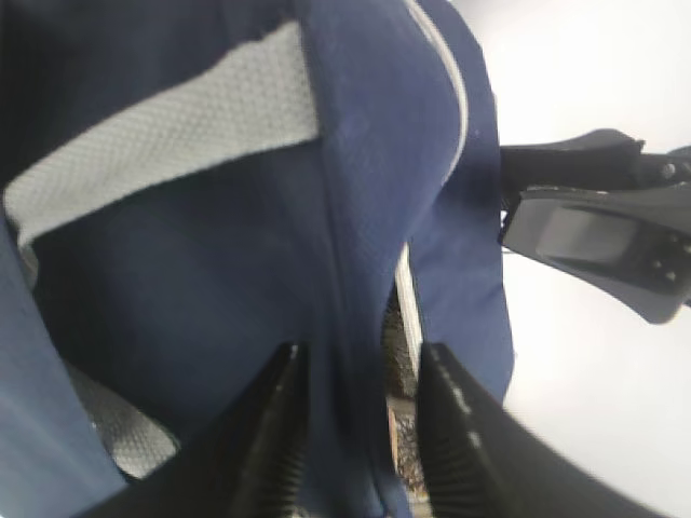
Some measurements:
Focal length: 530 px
| more distant of the spot at pixel x=536, y=499 / the spot at pixel x=655, y=495 | The spot at pixel x=655, y=495 |
| the spot at pixel x=255, y=430 camera distance | 81 mm |
| the spot at pixel x=563, y=315 to the spot at pixel x=551, y=36 straight line | 322 mm |
| more distant: the spot at pixel x=279, y=373 or the spot at pixel x=551, y=36 | The spot at pixel x=551, y=36 |
| camera depth of the spot at pixel x=676, y=423 | 634 mm |
